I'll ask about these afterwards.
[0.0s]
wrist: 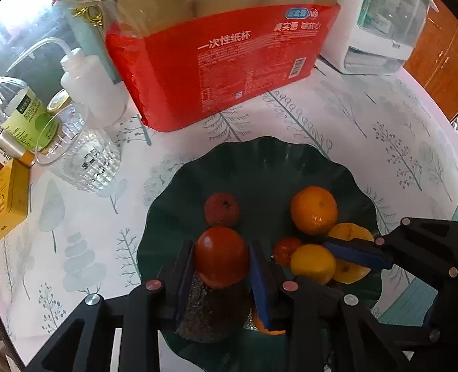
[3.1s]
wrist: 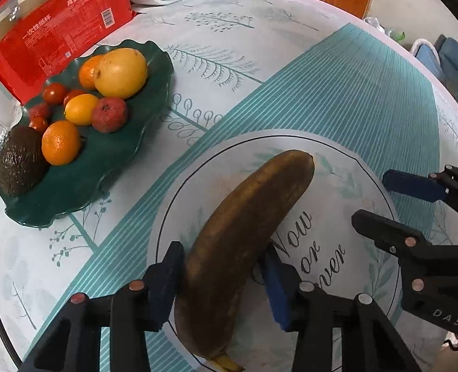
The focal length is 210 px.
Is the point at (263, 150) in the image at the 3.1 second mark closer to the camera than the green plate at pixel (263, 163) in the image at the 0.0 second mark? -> yep
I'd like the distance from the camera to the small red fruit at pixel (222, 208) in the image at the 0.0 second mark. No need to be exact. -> approx. 0.18 metres
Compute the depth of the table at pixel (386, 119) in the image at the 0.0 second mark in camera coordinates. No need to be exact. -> approx. 0.26 metres
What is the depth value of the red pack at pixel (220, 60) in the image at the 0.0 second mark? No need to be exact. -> approx. 0.17 metres
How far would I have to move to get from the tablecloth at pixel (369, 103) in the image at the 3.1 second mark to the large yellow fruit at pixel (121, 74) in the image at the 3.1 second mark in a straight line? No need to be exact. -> approx. 0.25 metres
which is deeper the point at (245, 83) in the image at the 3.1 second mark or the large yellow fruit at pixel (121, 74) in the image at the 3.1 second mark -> the point at (245, 83) in the image at the 3.1 second mark
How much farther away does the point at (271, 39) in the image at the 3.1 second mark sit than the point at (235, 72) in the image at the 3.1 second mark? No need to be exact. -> approx. 0.03 metres
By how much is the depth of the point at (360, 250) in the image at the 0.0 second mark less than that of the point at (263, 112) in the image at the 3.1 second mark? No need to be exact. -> 0.06 metres
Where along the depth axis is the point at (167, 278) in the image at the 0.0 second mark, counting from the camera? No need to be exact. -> approx. 0.08 metres
